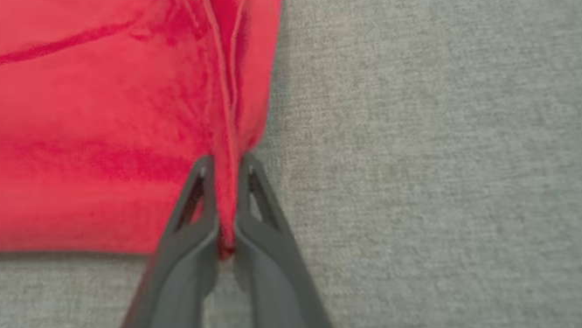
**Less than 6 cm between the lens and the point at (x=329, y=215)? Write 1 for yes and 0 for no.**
0

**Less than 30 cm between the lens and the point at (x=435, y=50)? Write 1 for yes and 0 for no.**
1

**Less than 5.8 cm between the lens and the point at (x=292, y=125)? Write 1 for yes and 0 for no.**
0

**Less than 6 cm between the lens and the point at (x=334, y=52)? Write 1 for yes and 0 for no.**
0

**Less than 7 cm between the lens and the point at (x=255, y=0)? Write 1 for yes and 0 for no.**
0

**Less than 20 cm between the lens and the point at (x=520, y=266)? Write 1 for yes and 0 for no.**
1

